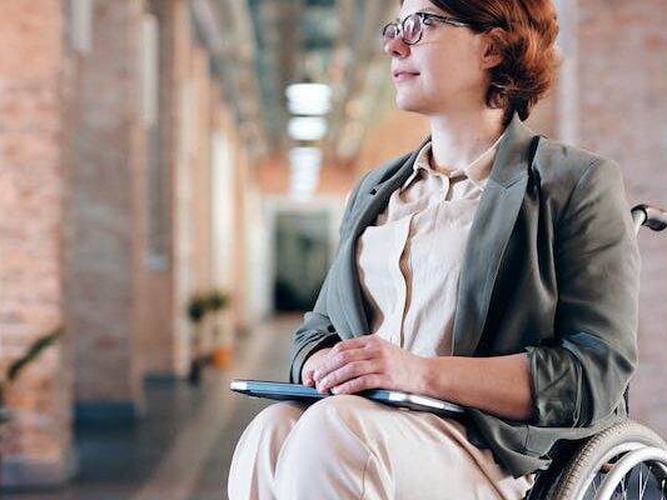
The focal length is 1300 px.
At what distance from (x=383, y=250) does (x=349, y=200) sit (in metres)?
0.24

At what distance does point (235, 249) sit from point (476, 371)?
64.4 ft

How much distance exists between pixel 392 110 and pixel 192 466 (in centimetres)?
1756

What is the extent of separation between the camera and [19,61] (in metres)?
5.97

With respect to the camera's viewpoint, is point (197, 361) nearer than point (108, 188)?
No

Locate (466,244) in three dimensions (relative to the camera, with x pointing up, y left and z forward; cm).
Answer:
(1, -19, 182)

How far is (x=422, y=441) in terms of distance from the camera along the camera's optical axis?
5.37ft

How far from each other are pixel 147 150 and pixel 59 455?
226 inches

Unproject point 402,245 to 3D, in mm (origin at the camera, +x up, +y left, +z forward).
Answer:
(6, -101, 1897)

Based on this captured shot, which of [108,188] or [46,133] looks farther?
[108,188]

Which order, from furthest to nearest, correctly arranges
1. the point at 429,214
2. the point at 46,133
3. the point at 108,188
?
1. the point at 108,188
2. the point at 46,133
3. the point at 429,214

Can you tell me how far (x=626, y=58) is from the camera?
6.13m

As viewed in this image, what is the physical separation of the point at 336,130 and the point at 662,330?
58.6 feet

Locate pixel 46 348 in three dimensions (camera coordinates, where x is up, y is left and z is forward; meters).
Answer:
(-0.45, 1.30, 5.98)

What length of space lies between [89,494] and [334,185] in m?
24.1

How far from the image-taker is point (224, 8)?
12964 mm

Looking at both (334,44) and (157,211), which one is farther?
(334,44)

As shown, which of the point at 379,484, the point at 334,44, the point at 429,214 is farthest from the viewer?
the point at 334,44

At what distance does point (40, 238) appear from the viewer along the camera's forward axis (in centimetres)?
603

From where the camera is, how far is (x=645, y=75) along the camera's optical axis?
6.14 m

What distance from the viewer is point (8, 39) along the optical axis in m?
5.97

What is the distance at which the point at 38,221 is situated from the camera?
19.8ft

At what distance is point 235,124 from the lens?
21535 mm
